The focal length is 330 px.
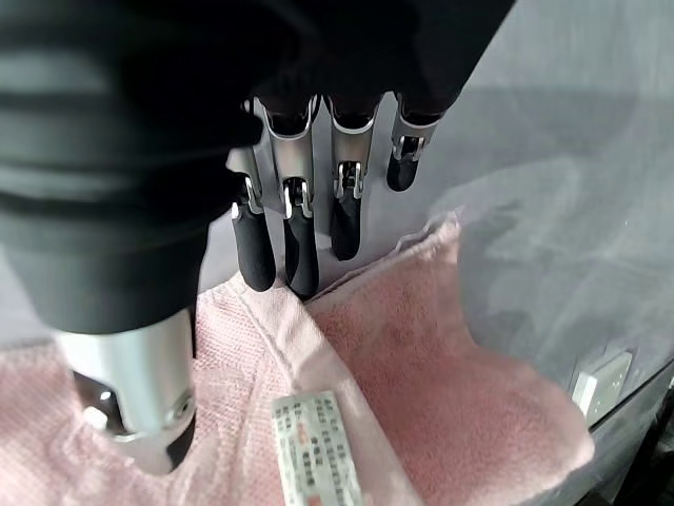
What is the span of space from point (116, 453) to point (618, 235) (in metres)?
0.401

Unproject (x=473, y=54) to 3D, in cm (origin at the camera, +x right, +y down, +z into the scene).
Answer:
(3.4, -4.8, 7.4)

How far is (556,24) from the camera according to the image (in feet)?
0.617

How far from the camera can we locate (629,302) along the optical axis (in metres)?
0.348

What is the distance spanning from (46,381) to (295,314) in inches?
4.35

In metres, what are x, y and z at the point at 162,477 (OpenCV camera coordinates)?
(-0.075, 0.099, 0.159)

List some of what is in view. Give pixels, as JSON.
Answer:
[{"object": "white care label", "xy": [314, 447]}]

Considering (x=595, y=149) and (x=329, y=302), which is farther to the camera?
(x=595, y=149)

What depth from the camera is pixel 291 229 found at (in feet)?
0.486

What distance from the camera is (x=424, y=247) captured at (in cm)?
20.3

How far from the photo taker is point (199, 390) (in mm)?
160

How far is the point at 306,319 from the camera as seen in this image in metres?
0.165

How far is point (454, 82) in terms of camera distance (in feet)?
0.269

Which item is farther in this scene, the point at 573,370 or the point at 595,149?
the point at 573,370

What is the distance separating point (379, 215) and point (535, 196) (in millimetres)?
127

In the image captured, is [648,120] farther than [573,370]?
No

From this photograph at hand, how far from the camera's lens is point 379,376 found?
0.202 meters

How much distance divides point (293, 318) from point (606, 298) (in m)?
0.334
